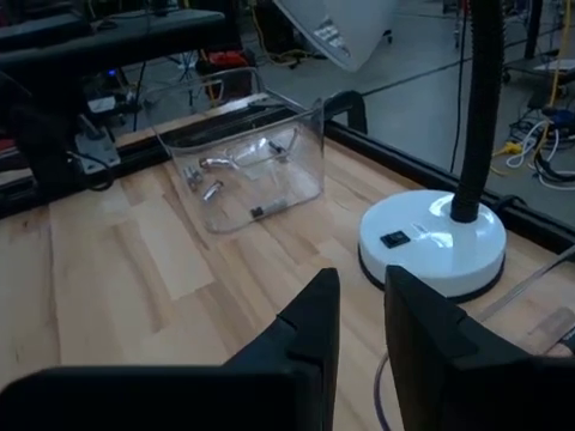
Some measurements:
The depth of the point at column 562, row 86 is 2.50 metres.
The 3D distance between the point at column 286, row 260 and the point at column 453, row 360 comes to 0.32 metres.
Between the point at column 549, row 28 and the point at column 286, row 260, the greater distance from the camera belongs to the point at column 549, row 28.
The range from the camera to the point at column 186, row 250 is 0.41 metres.
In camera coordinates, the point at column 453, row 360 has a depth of 0.06 metres.
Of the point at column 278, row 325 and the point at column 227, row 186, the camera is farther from the point at column 227, row 186.
